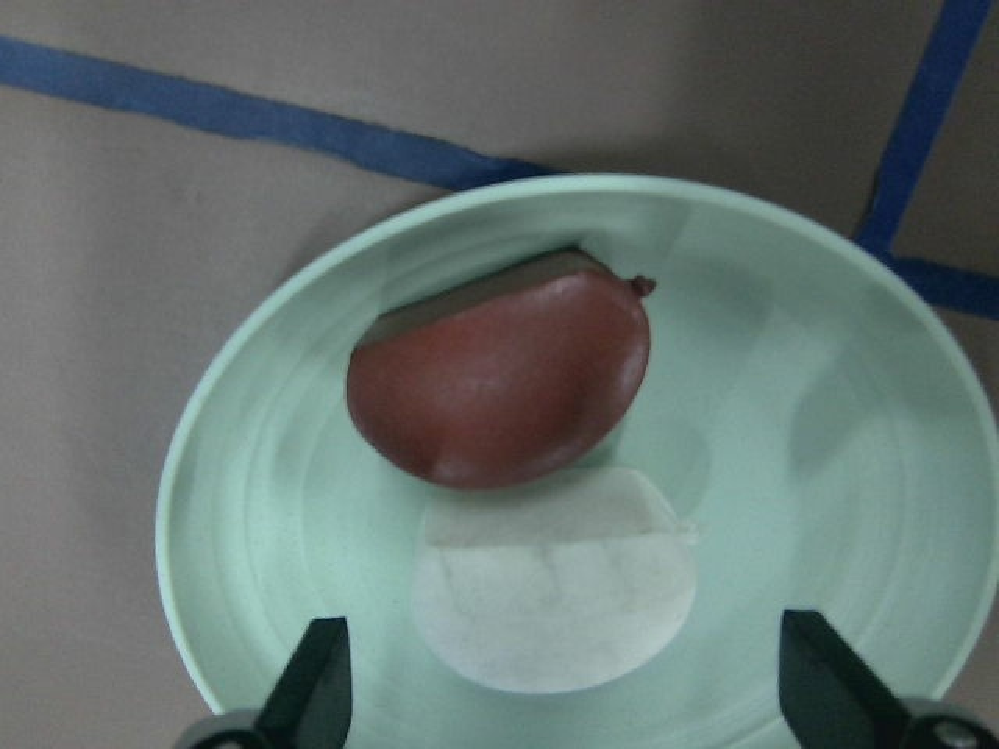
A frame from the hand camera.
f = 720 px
Actual length of the reddish-brown oblong bun, please. Answer in a sentence.
The longest side of the reddish-brown oblong bun is approximately 6.2 cm.
Determine the physical width of the reddish-brown oblong bun. Answer in a sentence.
To fit around the reddish-brown oblong bun, the fingers should spread 4.2 cm.
How far back from the lens is the reddish-brown oblong bun? Answer in a sentence.
From where the picture was taken, the reddish-brown oblong bun is about 13.9 cm away.
